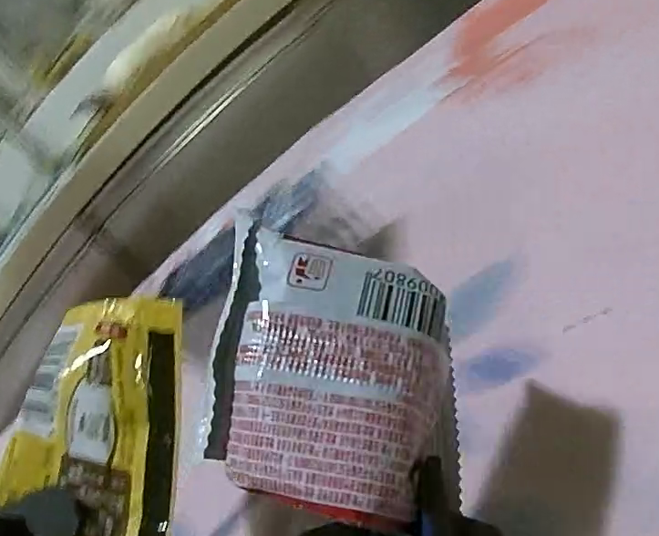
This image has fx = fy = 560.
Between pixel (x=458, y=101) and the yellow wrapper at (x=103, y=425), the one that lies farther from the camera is pixel (x=458, y=101).
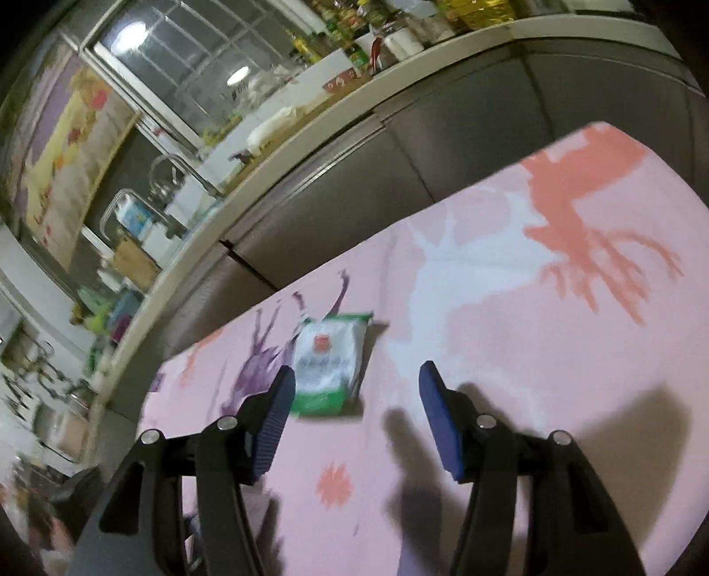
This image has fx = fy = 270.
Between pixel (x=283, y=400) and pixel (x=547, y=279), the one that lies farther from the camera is pixel (x=547, y=279).
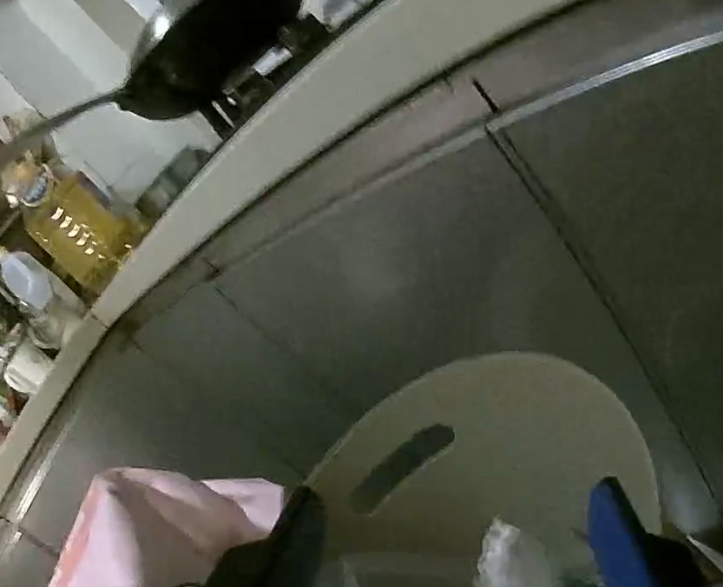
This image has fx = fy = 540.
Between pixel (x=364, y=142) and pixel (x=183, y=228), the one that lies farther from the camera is pixel (x=183, y=228).
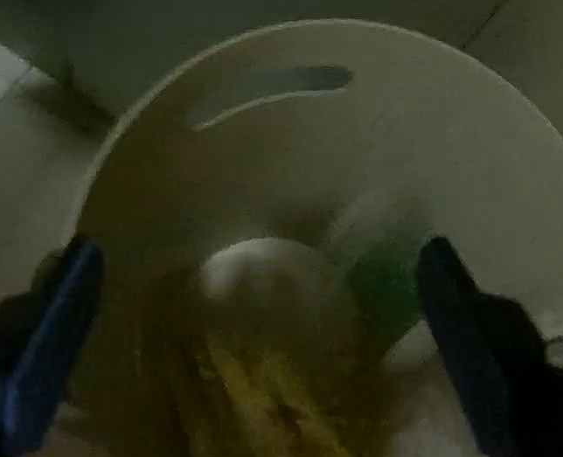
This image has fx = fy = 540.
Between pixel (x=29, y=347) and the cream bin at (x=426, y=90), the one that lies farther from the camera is the cream bin at (x=426, y=90).
